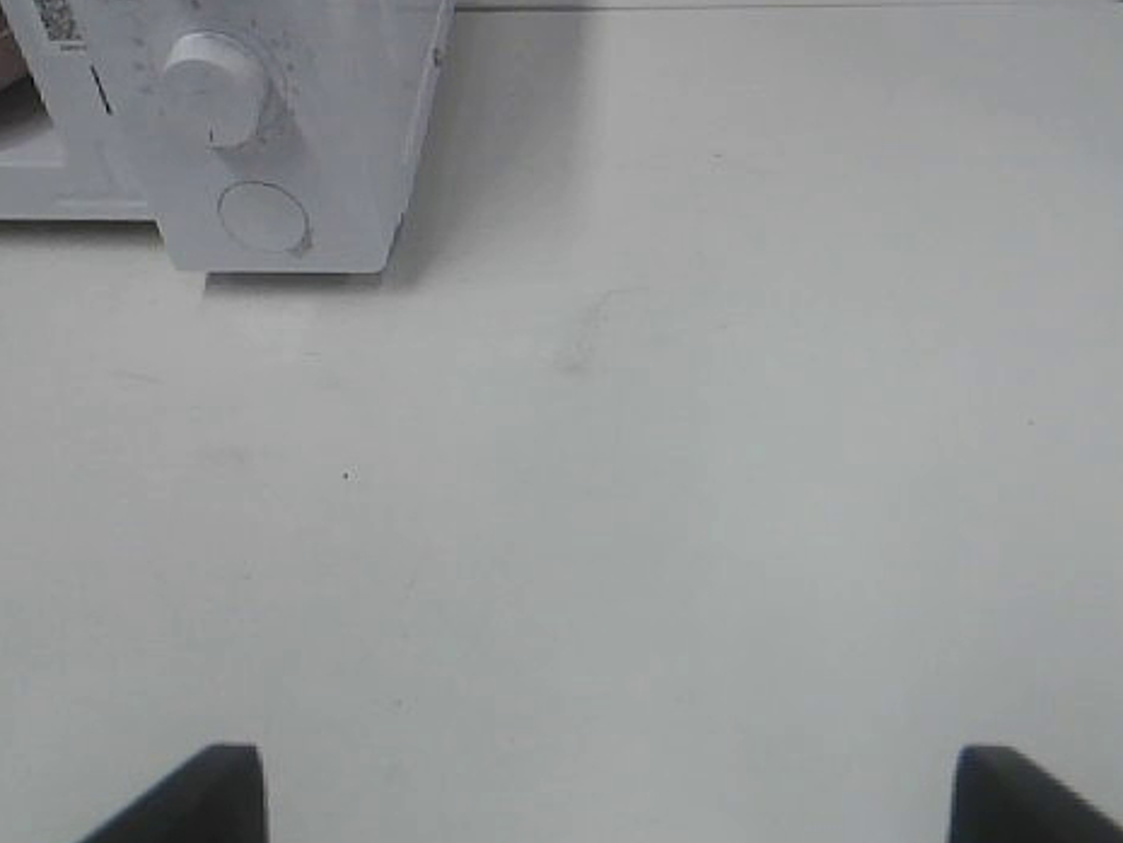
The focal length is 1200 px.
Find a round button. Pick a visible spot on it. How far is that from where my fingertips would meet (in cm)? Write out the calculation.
Where the fingertips would meet: at (614, 826), depth ≈ 12.0 cm
Round button: at (216, 88), depth ≈ 43.3 cm
Ahead = object depth - fingertip depth = 43.3 - 12.0 = 31.3 cm
Right of the fingertips ≈ -14.1 cm
Down from the fingertips ≈ -18.3 cm
Straight-line distance = sqrt(ahead^2 + right^2 + down^2) = sqrt(31.3^2 + (-14.1)^2 + (-18.3)^2) = 38.9 cm
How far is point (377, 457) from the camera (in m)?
0.47
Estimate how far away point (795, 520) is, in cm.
44.2
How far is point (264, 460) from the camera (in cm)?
47.0
